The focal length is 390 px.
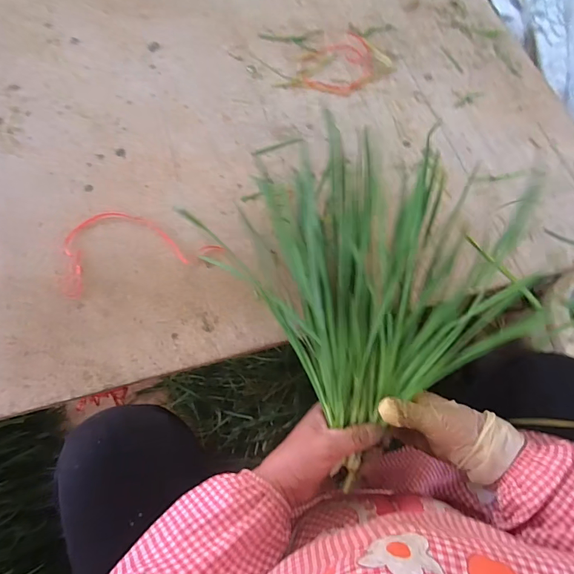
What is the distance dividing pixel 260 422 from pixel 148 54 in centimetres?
62.9

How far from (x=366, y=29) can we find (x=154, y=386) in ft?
2.507

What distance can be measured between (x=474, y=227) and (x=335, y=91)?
298 millimetres

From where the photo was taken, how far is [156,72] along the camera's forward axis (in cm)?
61.6

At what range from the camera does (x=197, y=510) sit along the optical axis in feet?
1.056

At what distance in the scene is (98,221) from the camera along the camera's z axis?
506mm

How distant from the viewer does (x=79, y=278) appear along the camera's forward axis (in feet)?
1.547

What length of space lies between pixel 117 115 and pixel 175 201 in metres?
0.179

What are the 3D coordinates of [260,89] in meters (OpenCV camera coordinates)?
(-0.041, -0.303, 0.618)

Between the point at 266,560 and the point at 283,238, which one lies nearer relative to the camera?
the point at 266,560

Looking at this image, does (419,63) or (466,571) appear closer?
(466,571)

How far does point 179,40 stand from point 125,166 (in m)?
0.256

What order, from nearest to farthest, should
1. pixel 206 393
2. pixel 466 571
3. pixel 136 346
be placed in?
pixel 466 571
pixel 136 346
pixel 206 393

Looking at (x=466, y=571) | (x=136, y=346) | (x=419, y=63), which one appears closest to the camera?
(x=466, y=571)

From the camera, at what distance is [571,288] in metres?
0.516

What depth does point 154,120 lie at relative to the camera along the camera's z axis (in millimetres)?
580

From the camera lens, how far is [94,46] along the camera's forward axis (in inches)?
24.79

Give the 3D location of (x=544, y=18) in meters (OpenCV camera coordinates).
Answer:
(0.447, -0.466, 0.695)

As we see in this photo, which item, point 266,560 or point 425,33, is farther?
point 425,33

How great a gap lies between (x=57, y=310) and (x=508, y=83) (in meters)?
0.730

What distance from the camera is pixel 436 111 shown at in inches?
24.03

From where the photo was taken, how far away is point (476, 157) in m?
0.577

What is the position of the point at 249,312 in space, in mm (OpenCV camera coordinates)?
(-44, 31, 467)
